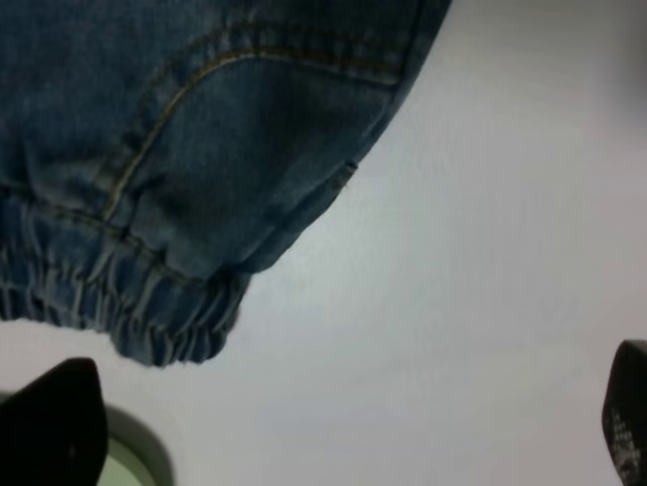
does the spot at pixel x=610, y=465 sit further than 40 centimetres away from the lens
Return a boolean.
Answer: false
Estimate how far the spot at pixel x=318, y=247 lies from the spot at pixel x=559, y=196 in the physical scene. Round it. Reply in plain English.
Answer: As the crow flies, the spot at pixel x=559, y=196 to the spot at pixel x=318, y=247 is 8 centimetres.
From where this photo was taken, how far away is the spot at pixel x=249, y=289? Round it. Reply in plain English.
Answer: The spot at pixel x=249, y=289 is at a depth of 22 centimetres.
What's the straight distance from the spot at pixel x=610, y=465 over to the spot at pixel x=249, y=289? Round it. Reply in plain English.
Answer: The distance of the spot at pixel x=610, y=465 from the spot at pixel x=249, y=289 is about 15 centimetres.
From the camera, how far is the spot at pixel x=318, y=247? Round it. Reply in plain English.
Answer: The distance from the camera to the spot at pixel x=318, y=247 is 21 centimetres.
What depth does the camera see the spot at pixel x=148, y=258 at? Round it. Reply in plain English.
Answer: The distance from the camera to the spot at pixel x=148, y=258 is 20 centimetres.
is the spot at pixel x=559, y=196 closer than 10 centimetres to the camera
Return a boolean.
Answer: false
